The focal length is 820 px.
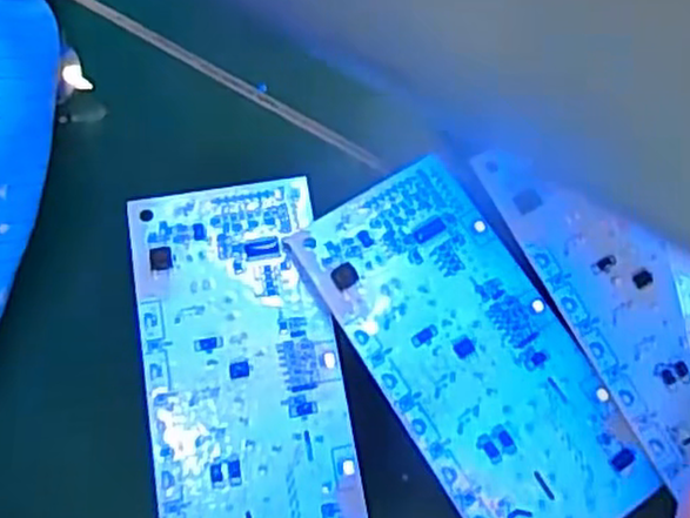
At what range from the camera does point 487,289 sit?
0.810 feet

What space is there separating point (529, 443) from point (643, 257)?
0.063 metres

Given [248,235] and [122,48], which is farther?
[122,48]

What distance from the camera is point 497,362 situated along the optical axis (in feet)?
0.790

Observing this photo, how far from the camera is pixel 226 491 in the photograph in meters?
0.238

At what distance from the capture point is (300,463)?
242 mm

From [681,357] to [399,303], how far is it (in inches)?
3.21

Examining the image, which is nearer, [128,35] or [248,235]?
[248,235]

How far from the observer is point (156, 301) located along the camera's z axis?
24.7cm

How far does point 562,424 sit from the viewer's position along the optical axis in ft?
0.779

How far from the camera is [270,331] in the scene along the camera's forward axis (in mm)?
249

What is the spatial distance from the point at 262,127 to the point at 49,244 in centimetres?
7.8

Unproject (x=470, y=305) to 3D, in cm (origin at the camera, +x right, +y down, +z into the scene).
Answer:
(3.7, 1.3, 24.5)

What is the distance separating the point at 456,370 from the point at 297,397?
46mm

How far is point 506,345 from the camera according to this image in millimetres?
242

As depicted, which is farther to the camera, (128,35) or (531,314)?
(128,35)

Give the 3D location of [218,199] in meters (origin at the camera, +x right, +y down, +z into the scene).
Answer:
(-0.039, -0.019, 0.256)

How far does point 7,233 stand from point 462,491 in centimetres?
14.7

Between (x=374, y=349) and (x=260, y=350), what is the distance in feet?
0.112

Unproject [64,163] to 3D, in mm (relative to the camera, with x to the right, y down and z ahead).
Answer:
(-93, -32, 276)

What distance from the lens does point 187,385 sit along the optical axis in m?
0.243
